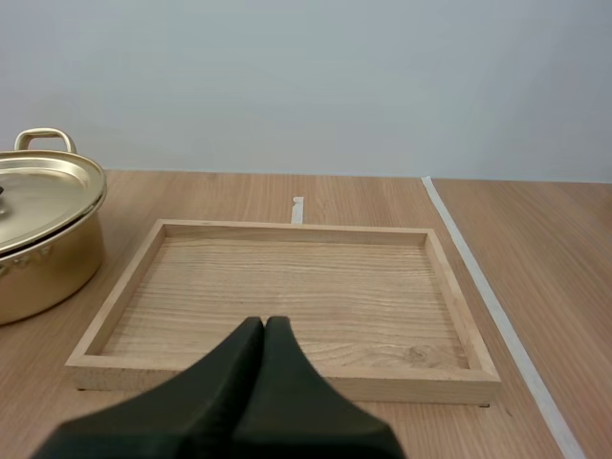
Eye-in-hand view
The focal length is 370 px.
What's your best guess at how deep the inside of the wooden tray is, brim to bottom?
1.6 cm
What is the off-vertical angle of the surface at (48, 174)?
82 degrees
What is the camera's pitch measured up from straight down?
55 degrees
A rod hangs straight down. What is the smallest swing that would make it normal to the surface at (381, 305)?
0 degrees
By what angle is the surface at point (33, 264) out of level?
75 degrees
